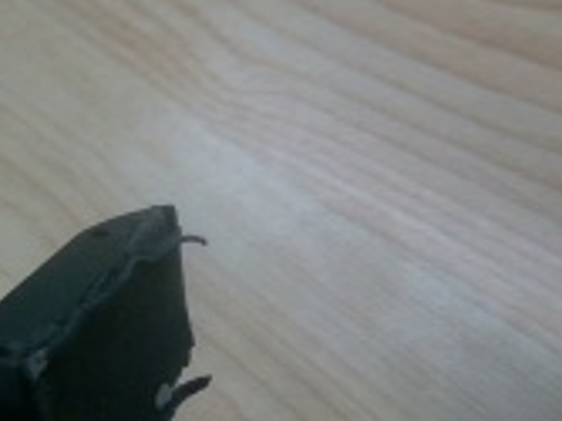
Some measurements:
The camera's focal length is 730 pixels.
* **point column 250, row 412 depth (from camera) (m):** 0.14
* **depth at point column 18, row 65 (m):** 0.18
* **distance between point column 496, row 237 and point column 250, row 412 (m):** 0.06
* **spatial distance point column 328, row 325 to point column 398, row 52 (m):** 0.07
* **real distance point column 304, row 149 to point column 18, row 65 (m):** 0.07
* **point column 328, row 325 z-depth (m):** 0.14
